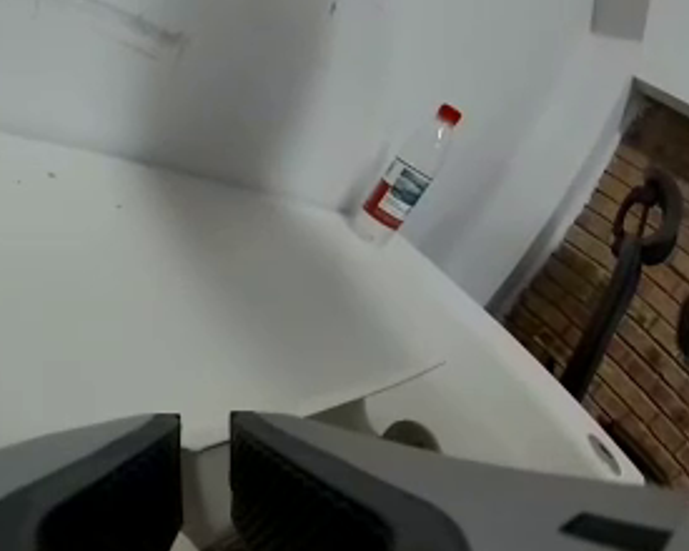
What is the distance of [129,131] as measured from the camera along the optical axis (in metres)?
0.335

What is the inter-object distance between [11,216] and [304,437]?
24.1cm

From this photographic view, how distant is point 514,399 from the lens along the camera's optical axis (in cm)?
47.5

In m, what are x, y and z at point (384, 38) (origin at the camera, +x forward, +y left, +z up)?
(0.493, -0.076, 0.328)

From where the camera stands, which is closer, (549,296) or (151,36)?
(151,36)

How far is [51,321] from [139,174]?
235 millimetres

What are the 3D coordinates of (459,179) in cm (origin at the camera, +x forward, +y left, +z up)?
(90.3, -27.5, 21.6)

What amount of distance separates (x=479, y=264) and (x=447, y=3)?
2.646ft

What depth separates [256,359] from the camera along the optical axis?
9.96 inches

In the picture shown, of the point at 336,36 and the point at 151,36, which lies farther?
the point at 336,36

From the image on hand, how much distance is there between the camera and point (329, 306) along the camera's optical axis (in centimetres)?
37.2

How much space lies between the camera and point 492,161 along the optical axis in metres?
0.970

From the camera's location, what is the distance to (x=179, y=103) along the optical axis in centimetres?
35.5

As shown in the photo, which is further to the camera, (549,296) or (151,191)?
(549,296)

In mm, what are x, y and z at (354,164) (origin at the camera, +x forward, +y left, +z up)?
(618, -22, 180)

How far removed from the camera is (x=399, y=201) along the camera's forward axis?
566 millimetres

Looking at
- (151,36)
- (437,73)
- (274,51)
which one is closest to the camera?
(151,36)

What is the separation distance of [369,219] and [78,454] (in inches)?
21.31

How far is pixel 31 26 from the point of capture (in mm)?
204

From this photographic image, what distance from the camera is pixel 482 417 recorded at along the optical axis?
39.6 centimetres

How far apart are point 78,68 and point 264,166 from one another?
0.275m

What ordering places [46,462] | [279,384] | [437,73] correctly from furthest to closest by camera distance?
[437,73]
[279,384]
[46,462]

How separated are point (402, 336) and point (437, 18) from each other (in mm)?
479
